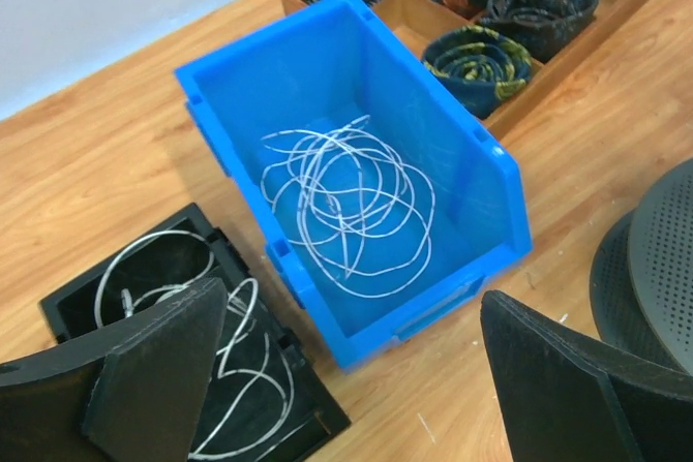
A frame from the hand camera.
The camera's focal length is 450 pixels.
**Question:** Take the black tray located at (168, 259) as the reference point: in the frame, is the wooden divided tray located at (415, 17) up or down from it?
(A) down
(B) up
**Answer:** B

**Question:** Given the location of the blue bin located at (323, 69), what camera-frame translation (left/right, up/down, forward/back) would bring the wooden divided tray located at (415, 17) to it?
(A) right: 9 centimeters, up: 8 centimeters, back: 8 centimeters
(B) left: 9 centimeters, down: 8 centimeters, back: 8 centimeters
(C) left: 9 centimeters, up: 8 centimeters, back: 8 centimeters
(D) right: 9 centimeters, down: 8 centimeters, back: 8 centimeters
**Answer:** B

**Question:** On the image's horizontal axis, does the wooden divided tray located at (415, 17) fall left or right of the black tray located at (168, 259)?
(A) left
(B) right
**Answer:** B

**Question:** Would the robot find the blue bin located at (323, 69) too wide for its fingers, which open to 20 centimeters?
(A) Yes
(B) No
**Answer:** B

